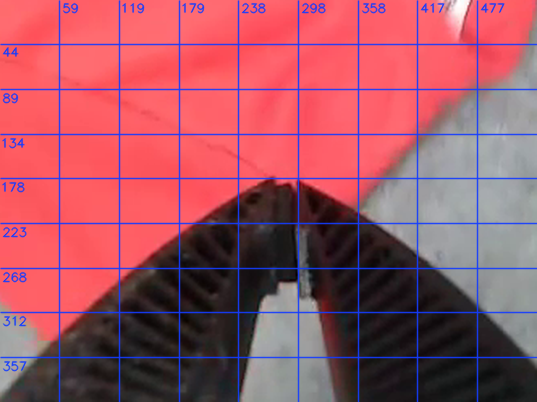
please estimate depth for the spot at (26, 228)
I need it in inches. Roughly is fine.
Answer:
10
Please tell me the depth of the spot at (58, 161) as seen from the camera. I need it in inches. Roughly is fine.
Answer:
10
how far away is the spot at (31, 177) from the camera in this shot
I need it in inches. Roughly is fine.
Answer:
10
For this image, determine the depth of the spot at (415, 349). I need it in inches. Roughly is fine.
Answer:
4
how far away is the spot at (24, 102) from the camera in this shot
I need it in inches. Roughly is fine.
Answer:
9
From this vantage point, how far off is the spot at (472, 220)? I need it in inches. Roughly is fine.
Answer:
10
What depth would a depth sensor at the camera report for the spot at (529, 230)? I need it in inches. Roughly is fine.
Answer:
10
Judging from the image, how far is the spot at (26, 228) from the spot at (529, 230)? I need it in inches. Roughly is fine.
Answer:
7
